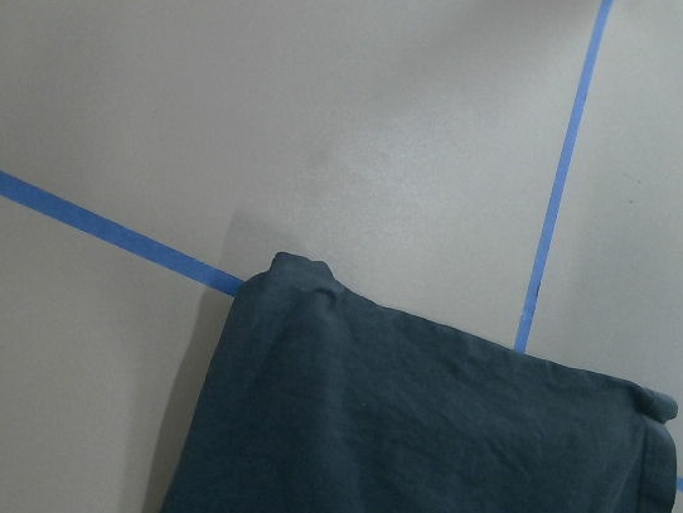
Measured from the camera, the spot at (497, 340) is 0.382m away.
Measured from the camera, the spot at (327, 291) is 0.320m away.
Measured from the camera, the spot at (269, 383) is 0.301m away.
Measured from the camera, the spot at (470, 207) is 0.384m away.
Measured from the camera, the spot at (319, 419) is 0.311m away.
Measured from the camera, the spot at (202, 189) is 0.302m away.
